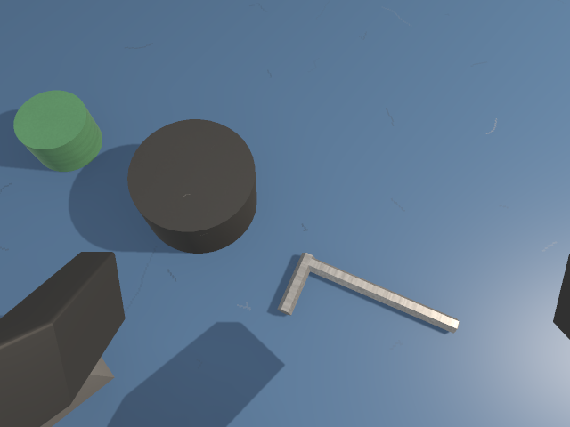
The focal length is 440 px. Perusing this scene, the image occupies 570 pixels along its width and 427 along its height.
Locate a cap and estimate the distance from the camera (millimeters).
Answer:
(58, 131), 181 millimeters

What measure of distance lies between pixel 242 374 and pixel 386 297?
0.206 feet

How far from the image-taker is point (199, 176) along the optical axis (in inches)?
6.59

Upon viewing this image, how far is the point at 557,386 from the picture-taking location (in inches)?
6.59

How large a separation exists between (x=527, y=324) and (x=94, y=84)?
0.221 meters

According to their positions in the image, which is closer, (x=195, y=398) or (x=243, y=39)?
(x=195, y=398)

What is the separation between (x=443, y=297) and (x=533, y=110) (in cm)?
10.9

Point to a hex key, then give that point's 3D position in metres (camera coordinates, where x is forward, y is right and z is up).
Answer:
(361,287), at (0.174, 0.030, -0.029)

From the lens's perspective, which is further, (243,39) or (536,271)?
(243,39)

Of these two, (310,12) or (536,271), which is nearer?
(536,271)

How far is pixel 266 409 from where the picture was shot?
161 mm

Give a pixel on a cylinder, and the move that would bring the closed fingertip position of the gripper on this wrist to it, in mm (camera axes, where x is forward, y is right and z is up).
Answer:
[194,185], offset (60, -47, 29)

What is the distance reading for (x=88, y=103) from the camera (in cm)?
21.0

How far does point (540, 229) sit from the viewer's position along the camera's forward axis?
0.192m

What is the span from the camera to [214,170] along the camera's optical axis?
169mm

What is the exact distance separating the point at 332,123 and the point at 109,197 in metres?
0.107

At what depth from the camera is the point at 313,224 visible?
190mm

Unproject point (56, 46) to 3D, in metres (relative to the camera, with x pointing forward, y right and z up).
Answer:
(0.222, -0.116, 0.085)

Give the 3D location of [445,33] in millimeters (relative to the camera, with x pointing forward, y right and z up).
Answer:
(234, 85, 96)

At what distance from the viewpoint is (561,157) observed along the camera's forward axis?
0.678ft
